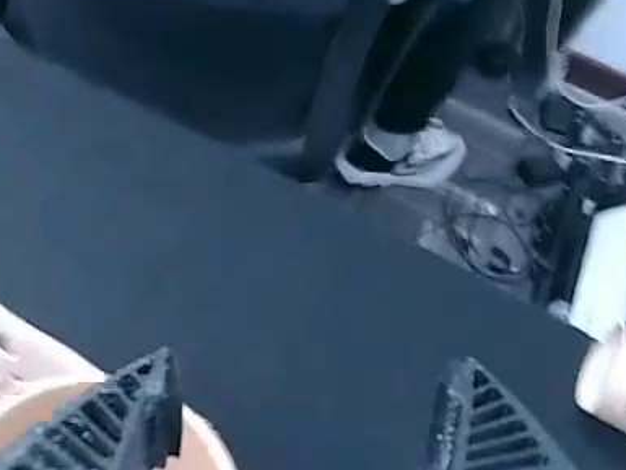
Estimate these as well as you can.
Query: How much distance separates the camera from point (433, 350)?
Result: About 17.1 inches.
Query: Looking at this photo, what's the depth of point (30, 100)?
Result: About 18.3 inches.
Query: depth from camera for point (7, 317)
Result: About 9.1 inches.
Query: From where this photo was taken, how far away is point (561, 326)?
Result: About 18.3 inches.
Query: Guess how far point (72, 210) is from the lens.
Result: About 16.8 inches.
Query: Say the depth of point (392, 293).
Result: About 17.6 inches.
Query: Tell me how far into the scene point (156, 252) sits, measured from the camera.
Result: About 16.7 inches.
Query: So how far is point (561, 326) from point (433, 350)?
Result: About 3.4 inches.
